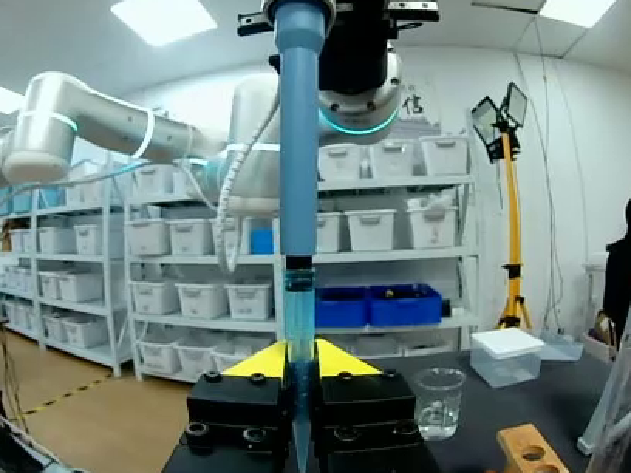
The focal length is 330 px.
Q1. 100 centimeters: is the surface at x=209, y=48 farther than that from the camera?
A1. Yes.

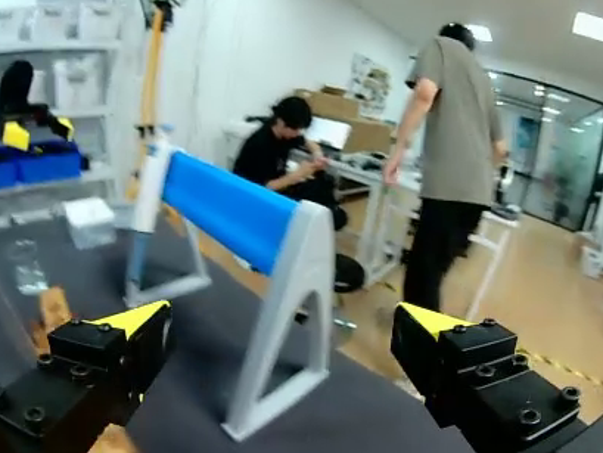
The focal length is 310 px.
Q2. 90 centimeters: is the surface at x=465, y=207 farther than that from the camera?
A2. Yes.

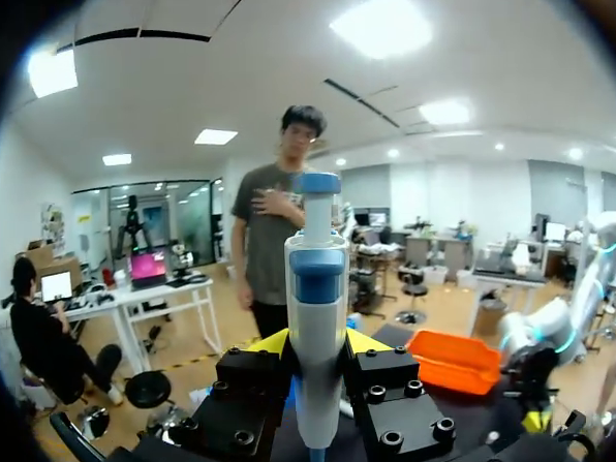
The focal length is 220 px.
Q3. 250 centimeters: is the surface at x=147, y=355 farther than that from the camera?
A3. No.

